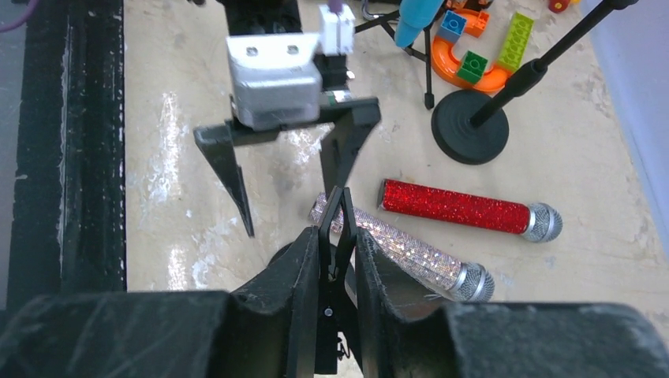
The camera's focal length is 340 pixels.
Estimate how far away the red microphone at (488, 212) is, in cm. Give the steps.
Real span ~ 22.9 cm
Edge pixels: (379, 191), (562, 227)
Apparent span = sqrt((562 - 379)**2 + (227 - 191)**2) = 187 px
Distance from the camera = focal length * real span / apparent span = 340 * 22.9 / 187 = 41.6 cm
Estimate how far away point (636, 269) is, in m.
0.466
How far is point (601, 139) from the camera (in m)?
0.509
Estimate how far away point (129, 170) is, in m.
0.412
